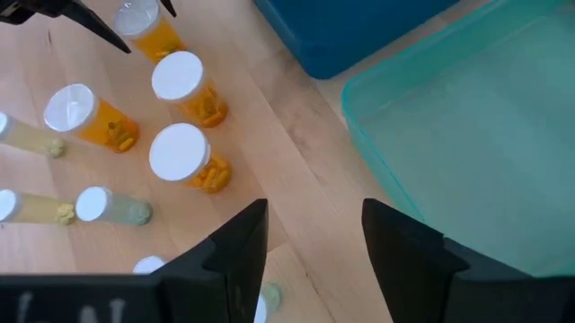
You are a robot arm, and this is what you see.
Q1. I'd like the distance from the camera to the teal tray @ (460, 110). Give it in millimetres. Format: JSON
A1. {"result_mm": 246}

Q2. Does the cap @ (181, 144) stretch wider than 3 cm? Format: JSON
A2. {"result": true}

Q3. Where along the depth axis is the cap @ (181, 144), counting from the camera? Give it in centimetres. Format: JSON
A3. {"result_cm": 20.5}

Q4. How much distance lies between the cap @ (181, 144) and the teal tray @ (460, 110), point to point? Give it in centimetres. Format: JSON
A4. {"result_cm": 22.9}

